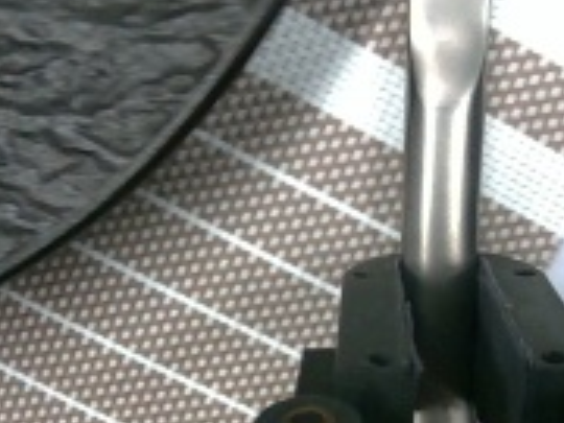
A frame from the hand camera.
**what is distance of the point at column 117, row 327 to the camera
Roughly is fine.**
116mm

**how far away is the spoon near column 440, row 123 from the camera in this shot
Roughly is fine.**
86mm

**Range to the point at column 477, row 136? Roughly is fine.**
92mm

**What's the distance from my viewpoint to the point at column 374, row 249? Roughly is fine.**
105mm

**Need depth of the point at column 314, row 202 from the camera. Roughly is fine.**
109mm

**I need to know which of the point at column 258, row 249 and the point at column 139, row 32 is farther from the camera.**
The point at column 258, row 249

